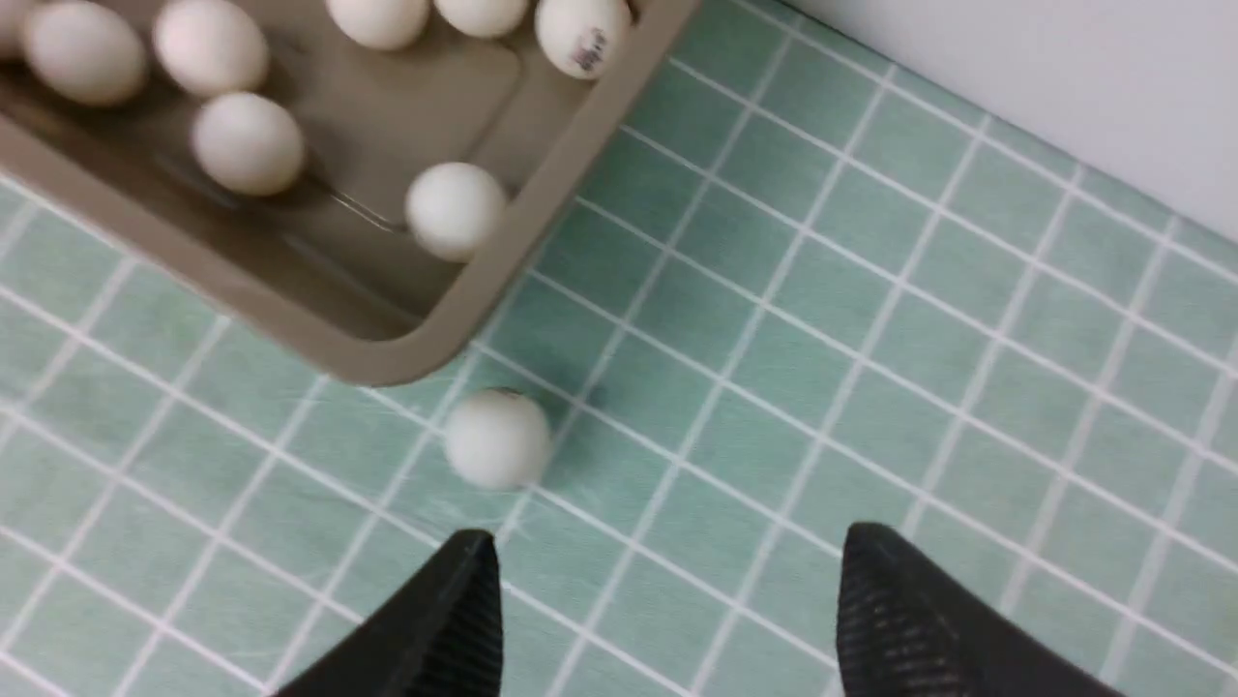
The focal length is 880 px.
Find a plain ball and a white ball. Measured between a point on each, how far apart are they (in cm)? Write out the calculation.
Plain ball: pixel (79, 40), depth ~ 33.8 cm
White ball: pixel (496, 432), depth ~ 32.4 cm
Offset across the image ~ 22.1 cm
Depth offset = 33.8 - 32.4 = 1.4 cm
Distance = sqrt(offset across the image**2 + depth offset**2) = sqrt(22.1**2 + 1.4**2) = 22.1 cm
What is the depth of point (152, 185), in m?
0.35
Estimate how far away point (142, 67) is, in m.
0.36
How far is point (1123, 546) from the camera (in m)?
0.37
